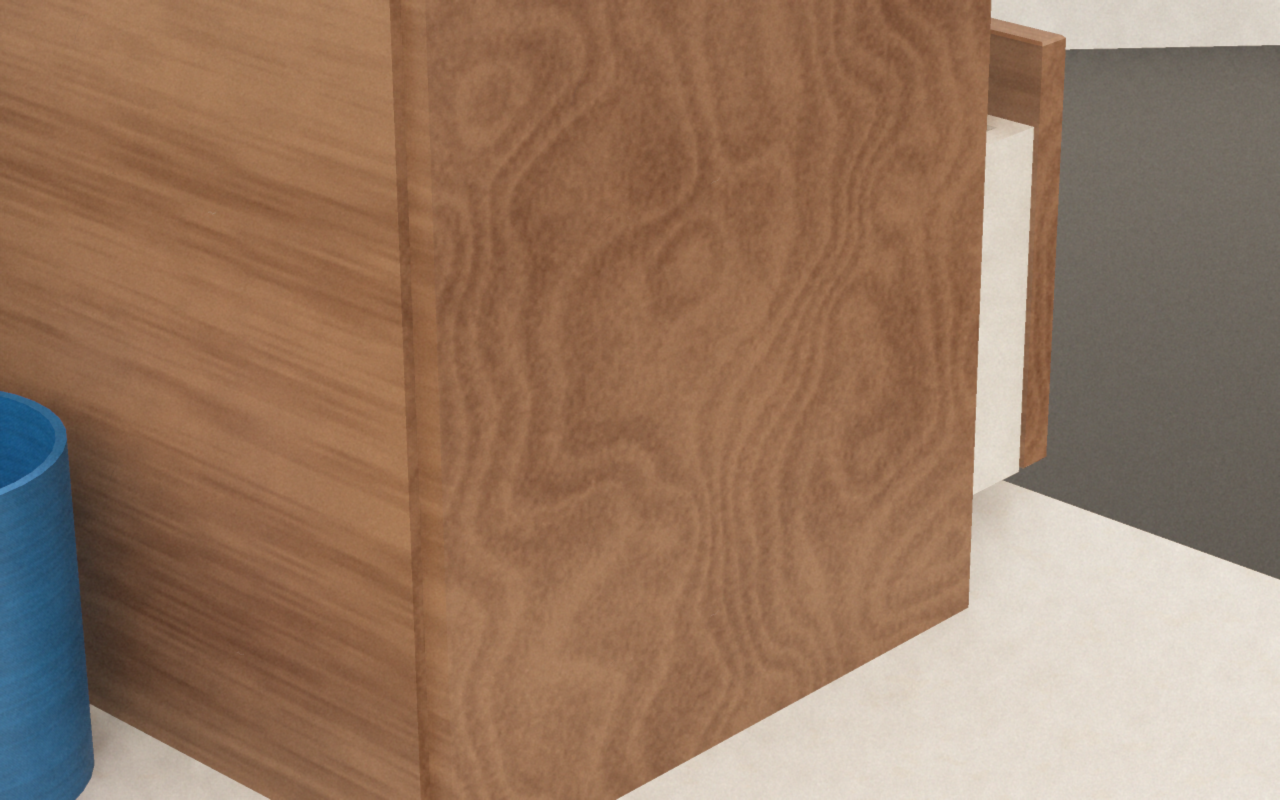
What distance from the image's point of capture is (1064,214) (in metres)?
3.870

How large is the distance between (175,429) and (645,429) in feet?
0.418

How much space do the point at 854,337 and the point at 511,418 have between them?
5.38 inches

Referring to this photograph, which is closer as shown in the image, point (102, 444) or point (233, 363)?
point (233, 363)

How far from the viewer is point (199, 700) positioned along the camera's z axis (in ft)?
2.950

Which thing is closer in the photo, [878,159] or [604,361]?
[604,361]

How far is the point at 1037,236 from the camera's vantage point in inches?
39.78

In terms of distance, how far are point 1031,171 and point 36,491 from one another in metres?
0.334

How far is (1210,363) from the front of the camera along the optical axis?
3.446m

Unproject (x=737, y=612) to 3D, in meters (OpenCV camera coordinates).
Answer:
(0.027, 0.060, 0.905)

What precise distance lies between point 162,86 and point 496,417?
0.122 m

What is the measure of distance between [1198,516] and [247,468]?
7.682ft

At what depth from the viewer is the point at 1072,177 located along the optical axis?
3.991 meters

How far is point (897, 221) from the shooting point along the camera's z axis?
2.988 ft

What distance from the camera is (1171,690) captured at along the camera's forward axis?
3.093ft

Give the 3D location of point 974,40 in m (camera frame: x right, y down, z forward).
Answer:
(0.095, -0.102, 0.914)

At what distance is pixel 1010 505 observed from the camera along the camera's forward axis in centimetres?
105.9

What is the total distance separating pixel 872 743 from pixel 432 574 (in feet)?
0.541

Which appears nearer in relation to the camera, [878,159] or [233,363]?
[233,363]

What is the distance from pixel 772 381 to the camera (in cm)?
88.8

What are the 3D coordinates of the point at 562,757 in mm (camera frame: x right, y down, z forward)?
(-21, 96, 865)
